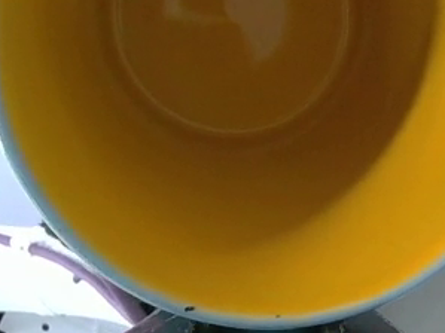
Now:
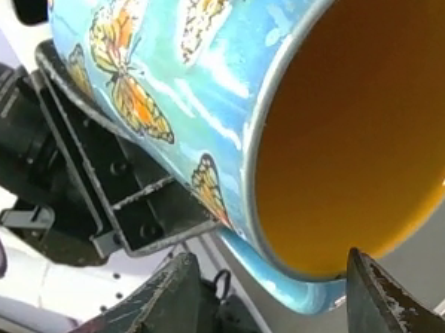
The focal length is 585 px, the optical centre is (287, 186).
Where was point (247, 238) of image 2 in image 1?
moved
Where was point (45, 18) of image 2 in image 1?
hidden
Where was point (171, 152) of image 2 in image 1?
moved
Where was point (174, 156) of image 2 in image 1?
moved
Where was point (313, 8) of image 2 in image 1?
moved
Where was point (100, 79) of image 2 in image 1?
moved
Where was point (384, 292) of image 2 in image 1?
on the gripper
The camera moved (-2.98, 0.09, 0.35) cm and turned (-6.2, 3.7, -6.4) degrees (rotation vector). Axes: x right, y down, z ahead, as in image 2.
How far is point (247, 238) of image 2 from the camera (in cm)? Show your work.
In image 1: it moved, so can't triangulate
Estimated depth ≈ 12.0 cm
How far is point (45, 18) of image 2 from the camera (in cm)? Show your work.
In image 1: hidden, so can't triangulate
Estimated depth ≈ 26.4 cm
